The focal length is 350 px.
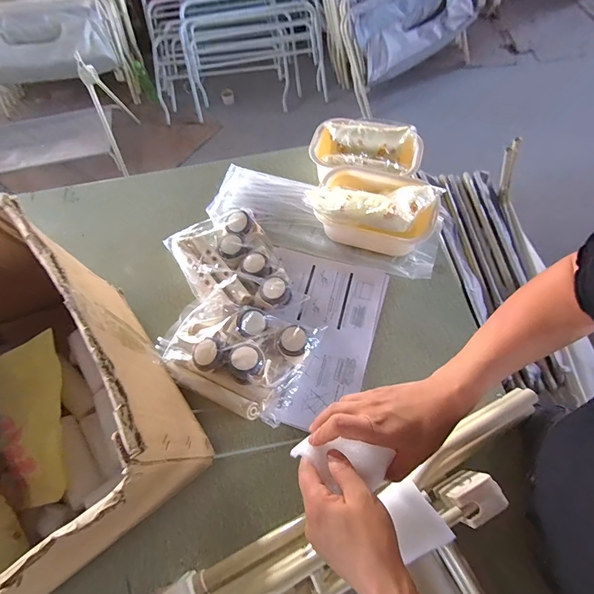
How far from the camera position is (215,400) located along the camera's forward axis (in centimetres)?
53.7

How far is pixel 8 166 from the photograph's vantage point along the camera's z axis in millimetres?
1667

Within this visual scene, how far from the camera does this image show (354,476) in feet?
1.05

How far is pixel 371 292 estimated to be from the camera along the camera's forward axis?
2.042 feet

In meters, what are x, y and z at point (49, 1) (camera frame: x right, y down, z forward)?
(-1.220, -1.459, 1.736)

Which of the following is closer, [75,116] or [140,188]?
[140,188]

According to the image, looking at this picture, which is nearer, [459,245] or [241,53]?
[459,245]

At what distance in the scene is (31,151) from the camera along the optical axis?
1685 mm

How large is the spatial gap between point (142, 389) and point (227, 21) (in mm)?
2304

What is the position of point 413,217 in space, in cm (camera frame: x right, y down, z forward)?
(17.9, -12.2, 54.0)

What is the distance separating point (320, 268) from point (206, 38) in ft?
6.45

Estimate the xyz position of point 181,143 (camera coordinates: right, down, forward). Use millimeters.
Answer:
(-632, -843, 1929)

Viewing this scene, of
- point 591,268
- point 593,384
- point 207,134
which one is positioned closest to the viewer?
point 591,268

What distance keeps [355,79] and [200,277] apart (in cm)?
175.4

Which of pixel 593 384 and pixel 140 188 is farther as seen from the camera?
pixel 593 384

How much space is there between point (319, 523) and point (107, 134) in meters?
1.81

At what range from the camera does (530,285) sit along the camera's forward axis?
0.36 metres

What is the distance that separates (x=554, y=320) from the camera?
0.33 metres

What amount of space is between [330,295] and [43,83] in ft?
8.11

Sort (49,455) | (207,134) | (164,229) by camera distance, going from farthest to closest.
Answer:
1. (207,134)
2. (164,229)
3. (49,455)

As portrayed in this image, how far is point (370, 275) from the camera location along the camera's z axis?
63.2cm

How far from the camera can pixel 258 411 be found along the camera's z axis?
0.52 meters

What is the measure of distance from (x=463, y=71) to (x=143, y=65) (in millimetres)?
1938
